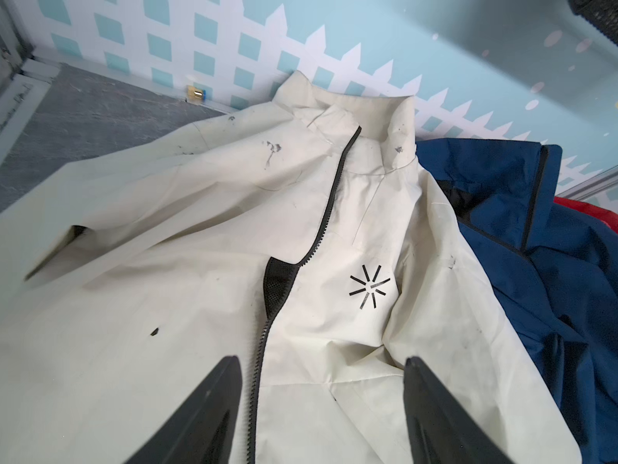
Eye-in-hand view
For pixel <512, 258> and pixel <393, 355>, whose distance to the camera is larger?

pixel <512, 258>

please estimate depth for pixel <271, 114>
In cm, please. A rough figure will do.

35

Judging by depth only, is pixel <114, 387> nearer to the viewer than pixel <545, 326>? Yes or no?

Yes.

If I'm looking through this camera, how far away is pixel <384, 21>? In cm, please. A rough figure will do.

36

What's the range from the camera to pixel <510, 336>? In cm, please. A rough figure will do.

26

